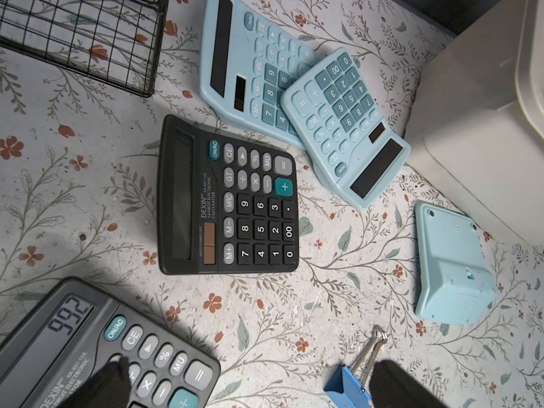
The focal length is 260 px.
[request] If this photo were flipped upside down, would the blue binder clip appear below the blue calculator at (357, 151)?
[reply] no
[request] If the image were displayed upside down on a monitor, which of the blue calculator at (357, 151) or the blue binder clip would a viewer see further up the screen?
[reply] the blue binder clip
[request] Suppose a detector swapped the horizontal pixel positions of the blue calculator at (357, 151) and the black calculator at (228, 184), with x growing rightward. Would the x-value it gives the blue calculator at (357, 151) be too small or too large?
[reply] too small
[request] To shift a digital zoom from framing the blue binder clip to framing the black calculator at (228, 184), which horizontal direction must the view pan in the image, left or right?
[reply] left
